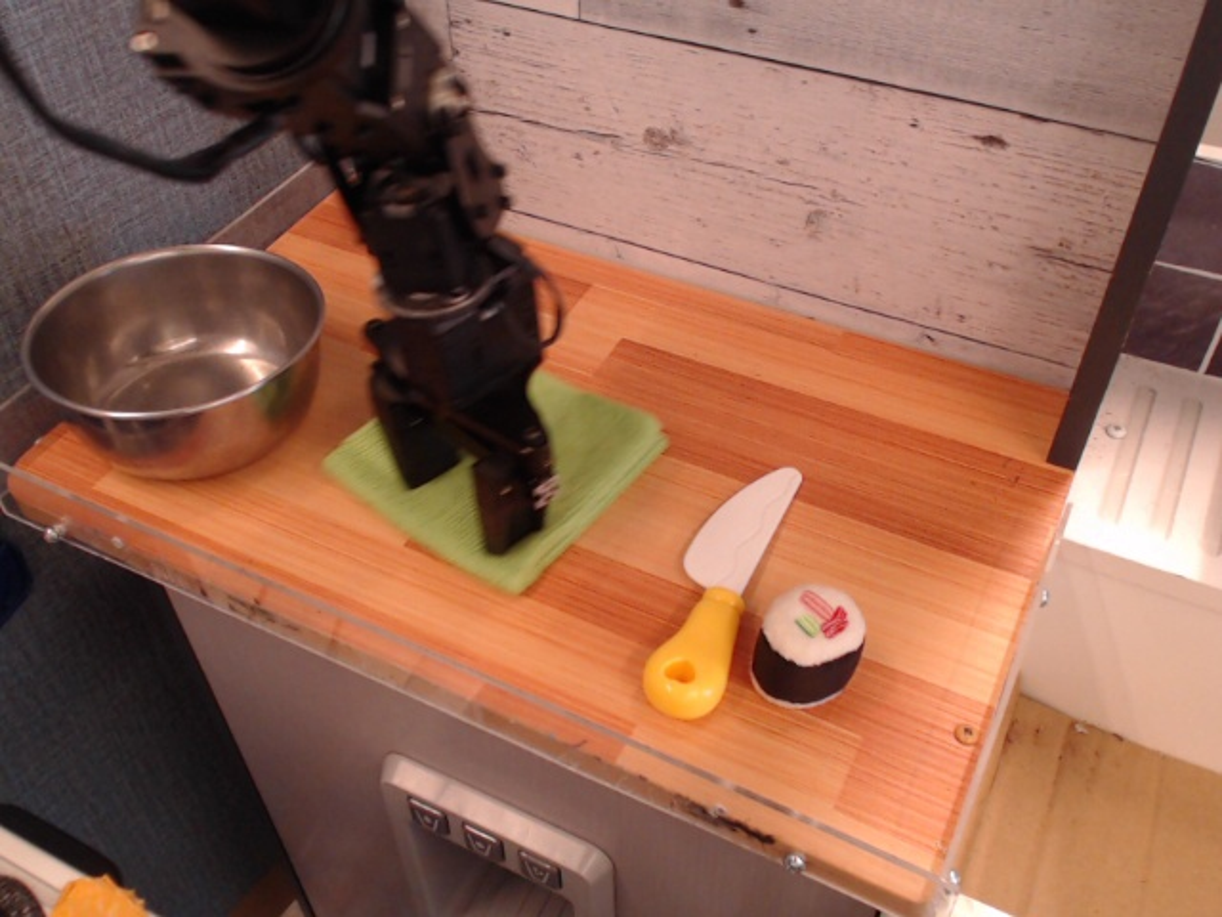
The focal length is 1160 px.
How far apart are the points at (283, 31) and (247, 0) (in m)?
0.014
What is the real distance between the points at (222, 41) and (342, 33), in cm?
2.9
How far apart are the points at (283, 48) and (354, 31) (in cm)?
1.6
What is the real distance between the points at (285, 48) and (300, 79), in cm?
0.7
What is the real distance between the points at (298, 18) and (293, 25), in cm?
0.2
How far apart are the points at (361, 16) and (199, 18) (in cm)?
3.5
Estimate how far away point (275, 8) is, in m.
0.239
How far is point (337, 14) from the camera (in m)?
0.260
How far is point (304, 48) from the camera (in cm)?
26.0
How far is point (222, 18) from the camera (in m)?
0.251
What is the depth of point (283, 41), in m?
0.258
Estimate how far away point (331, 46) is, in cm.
26.0
